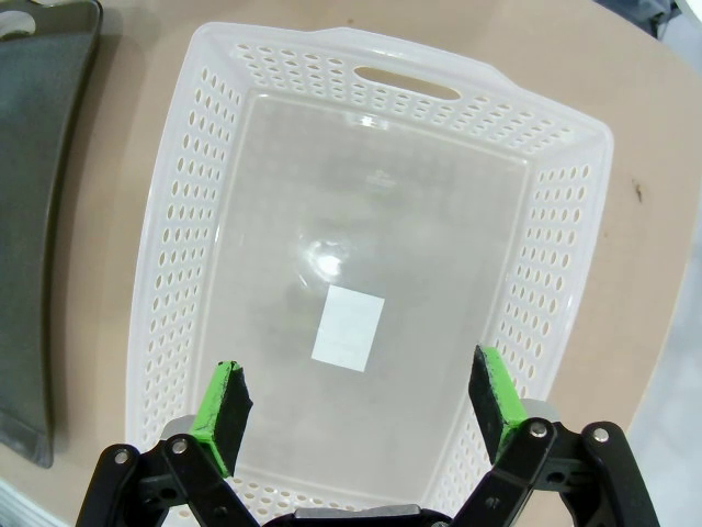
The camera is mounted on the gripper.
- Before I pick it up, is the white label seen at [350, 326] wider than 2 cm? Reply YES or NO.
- YES.
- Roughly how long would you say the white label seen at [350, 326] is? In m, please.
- 0.051 m.
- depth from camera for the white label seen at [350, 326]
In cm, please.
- 25.4 cm.
